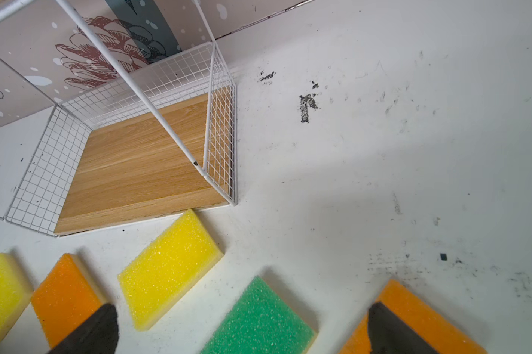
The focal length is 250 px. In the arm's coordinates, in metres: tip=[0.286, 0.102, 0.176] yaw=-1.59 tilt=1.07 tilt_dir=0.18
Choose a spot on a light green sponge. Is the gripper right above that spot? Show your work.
Light green sponge: pixel (250, 342)
Where the gripper would land: (300, 329)
Offset right in the picture: about -0.045 m
Offset up in the picture: about -0.008 m
Picture right, in the arm's axes = (cos(yaw), sin(yaw)) = (cos(-1.59), sin(-1.59)) = (-0.019, -1.000)
Picture up, in the arm's axes = (-sin(yaw), cos(yaw)) = (1.000, -0.019)
Move = offset right * picture right + offset up * picture up = -0.045 * (-0.019, -1.000) + (-0.008) * (1.000, -0.019) = (-0.007, 0.045) m
Target = tip + move = (0.286, 0.102) + (-0.007, 0.045) = (0.279, 0.147) m
Distance to move = sqrt((-0.007)^2 + 0.045^2) = 0.046 m
Lined up (within 0.02 m)? 0.046 >= 0.02, so no
